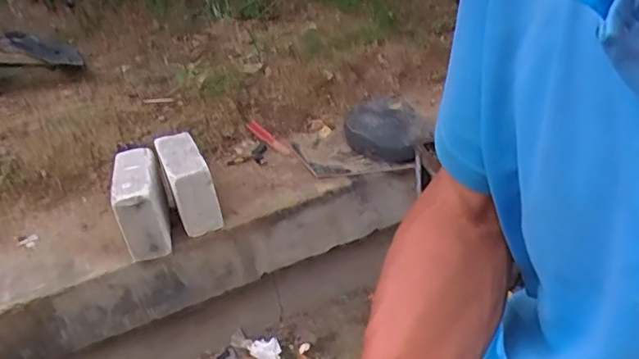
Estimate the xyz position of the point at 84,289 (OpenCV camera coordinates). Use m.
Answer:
(-0.571, 0.268, 1.387)

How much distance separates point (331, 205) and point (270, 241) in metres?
0.203

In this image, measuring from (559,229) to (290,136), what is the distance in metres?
1.579

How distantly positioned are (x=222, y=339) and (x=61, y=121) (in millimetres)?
847

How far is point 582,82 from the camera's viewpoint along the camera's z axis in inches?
10.11

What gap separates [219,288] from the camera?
160.8cm

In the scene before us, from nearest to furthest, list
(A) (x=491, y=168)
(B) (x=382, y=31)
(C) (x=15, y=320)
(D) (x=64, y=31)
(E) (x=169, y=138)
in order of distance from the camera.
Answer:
(A) (x=491, y=168) → (C) (x=15, y=320) → (E) (x=169, y=138) → (B) (x=382, y=31) → (D) (x=64, y=31)

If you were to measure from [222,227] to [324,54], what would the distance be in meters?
0.890

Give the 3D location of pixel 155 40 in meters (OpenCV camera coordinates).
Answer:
(-0.703, -0.595, 2.440)

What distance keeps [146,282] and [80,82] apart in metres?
0.854

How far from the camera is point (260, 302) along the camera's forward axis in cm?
178.3

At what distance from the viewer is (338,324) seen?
1.807m

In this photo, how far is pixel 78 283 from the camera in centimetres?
137.7

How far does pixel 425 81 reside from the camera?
6.507 ft

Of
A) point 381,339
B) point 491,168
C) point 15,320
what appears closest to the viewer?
point 491,168

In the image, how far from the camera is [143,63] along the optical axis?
2203 millimetres

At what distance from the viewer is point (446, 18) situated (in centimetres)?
211.9

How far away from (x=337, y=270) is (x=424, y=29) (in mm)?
925

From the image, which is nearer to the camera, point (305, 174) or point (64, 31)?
point (305, 174)

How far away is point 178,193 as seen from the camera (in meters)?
1.433

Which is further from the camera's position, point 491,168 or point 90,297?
point 90,297

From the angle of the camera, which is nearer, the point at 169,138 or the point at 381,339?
the point at 381,339

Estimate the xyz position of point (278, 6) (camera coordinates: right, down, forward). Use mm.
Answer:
(-196, -817, 2700)
